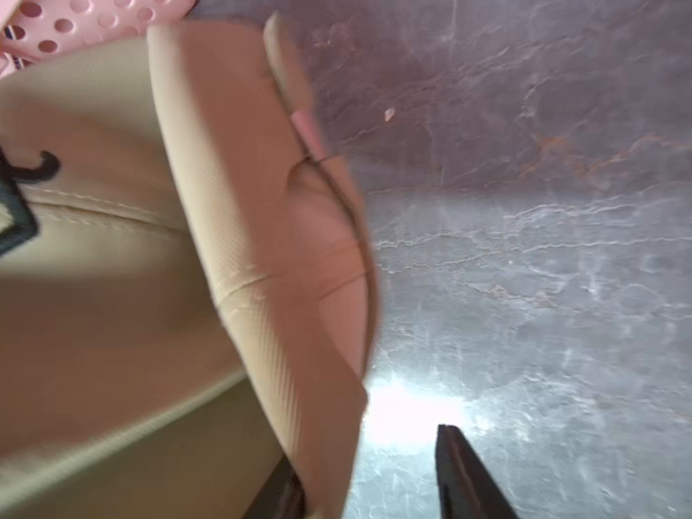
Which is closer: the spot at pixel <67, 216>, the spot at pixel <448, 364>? spot at pixel <67, 216>
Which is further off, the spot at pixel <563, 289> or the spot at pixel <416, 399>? spot at pixel <416, 399>
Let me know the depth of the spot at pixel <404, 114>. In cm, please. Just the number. 19.7
